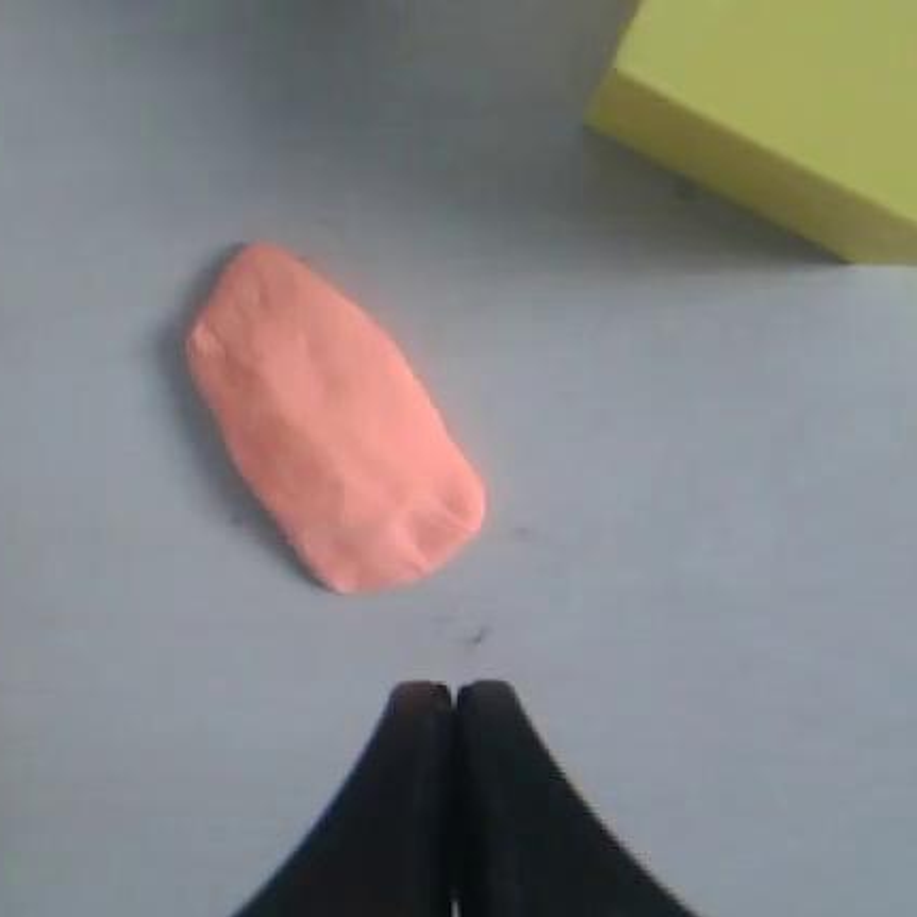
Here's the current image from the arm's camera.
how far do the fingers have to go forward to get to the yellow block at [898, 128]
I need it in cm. About 5.5 cm.
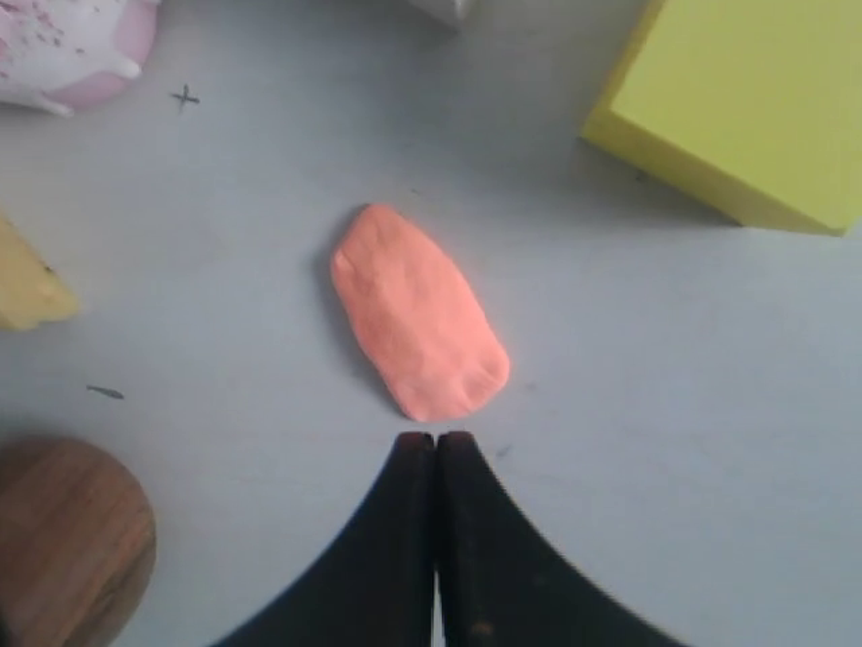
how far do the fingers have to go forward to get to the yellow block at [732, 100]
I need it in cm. About 5.8 cm.
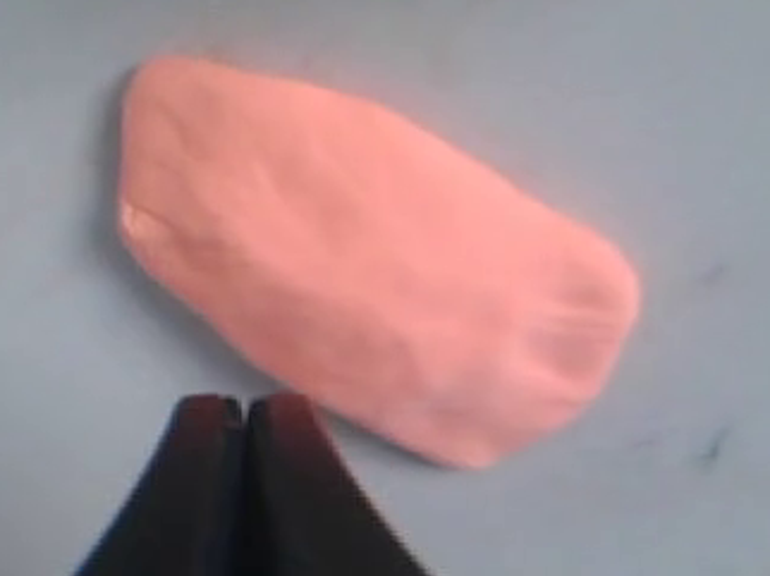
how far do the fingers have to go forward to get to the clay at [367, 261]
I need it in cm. About 3.7 cm.
